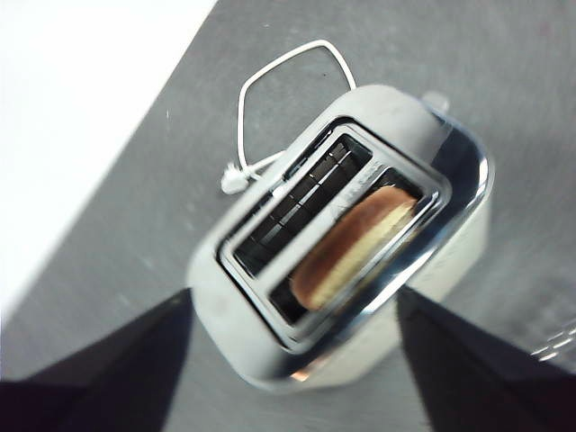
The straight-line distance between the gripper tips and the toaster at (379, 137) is 229 millimetres.
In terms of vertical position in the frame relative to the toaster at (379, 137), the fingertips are further down.
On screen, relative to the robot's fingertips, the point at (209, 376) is lower.
